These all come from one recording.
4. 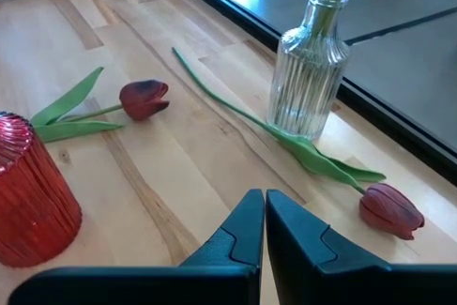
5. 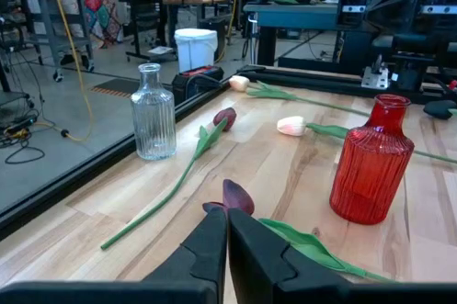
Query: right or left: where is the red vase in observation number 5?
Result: Right.
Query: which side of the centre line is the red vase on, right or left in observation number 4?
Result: Left.
